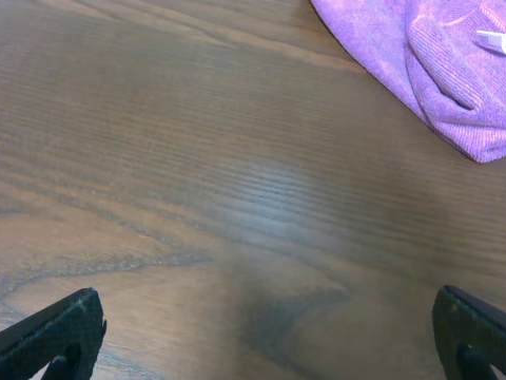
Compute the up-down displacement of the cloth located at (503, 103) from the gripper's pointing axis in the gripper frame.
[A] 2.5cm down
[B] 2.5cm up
[B]
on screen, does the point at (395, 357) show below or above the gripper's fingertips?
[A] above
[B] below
[B]
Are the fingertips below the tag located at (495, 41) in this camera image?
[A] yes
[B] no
[A]
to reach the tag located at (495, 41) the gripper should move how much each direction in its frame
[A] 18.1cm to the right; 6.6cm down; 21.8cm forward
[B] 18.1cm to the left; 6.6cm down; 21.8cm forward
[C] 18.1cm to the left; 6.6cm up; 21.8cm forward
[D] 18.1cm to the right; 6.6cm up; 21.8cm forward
[D]
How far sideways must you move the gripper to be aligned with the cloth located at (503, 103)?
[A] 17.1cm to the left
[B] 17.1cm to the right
[B]
